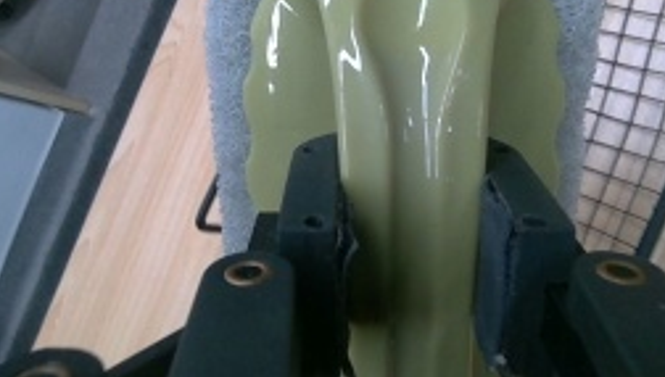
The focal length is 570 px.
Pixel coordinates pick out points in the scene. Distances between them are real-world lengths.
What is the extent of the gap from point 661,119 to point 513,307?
8.40 inches

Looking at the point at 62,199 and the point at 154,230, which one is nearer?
the point at 154,230

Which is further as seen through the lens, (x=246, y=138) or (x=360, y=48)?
(x=246, y=138)

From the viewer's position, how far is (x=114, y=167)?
452mm

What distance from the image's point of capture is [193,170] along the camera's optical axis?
405 mm

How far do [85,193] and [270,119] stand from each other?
1502mm

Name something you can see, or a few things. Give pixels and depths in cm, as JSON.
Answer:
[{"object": "pale green scrubber", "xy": [418, 98], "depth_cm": 8.5}]

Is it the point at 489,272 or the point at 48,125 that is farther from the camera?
the point at 48,125

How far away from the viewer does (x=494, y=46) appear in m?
0.093

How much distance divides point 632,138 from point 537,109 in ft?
0.612

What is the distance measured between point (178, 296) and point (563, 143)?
34.0 cm

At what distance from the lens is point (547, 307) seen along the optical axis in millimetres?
78

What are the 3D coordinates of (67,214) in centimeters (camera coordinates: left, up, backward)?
(67.0, -6.5, -146.5)

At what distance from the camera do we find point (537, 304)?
0.259ft

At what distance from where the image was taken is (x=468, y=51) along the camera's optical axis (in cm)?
8.3

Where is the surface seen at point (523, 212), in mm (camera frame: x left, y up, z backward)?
(-26, -3, -79)

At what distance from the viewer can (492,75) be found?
95 millimetres

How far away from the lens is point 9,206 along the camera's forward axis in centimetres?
139.2
